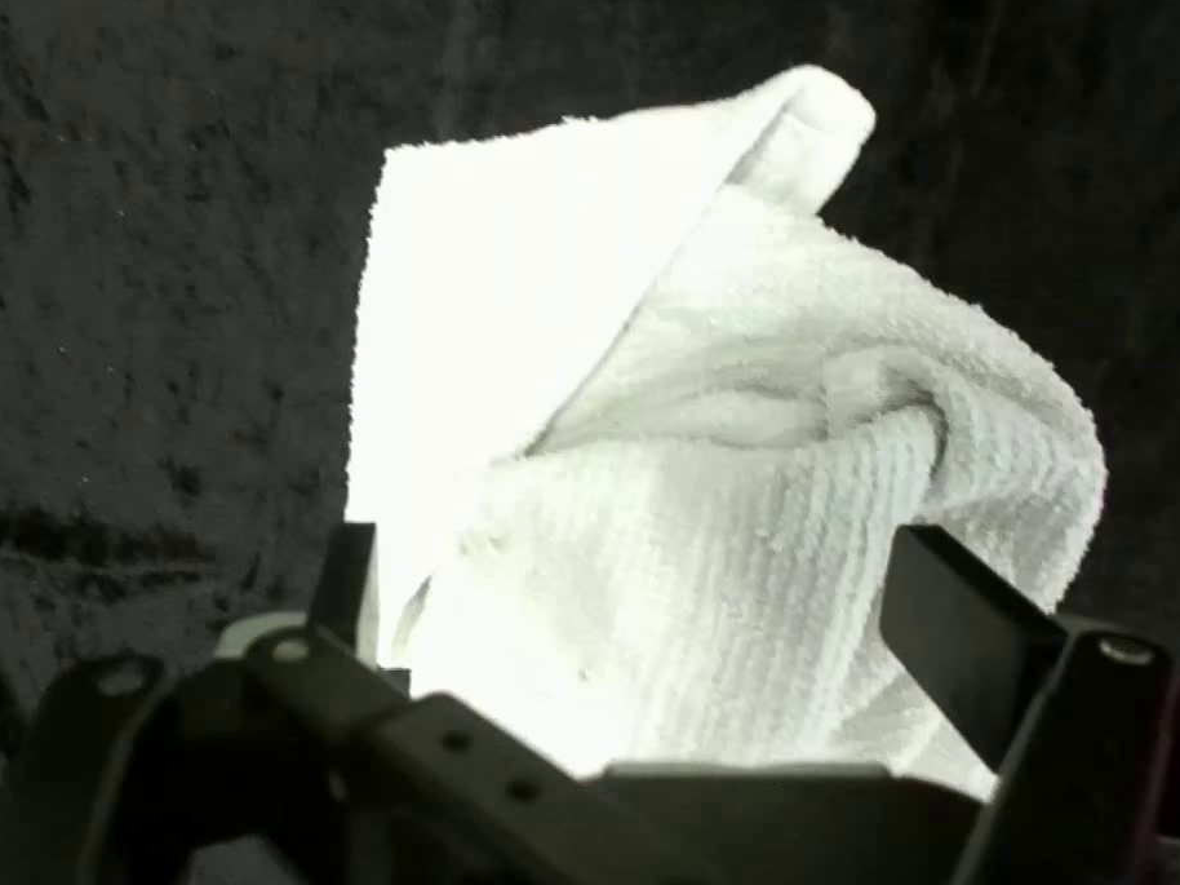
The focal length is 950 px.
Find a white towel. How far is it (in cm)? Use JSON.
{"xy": [679, 395], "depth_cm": 24.0}
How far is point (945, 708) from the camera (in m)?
0.142
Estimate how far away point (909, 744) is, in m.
0.242
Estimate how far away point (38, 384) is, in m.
0.309
